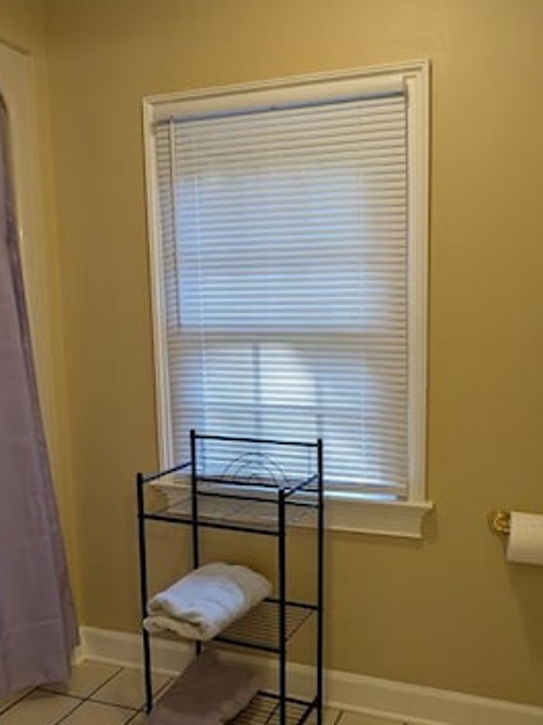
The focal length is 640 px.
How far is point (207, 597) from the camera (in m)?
1.755
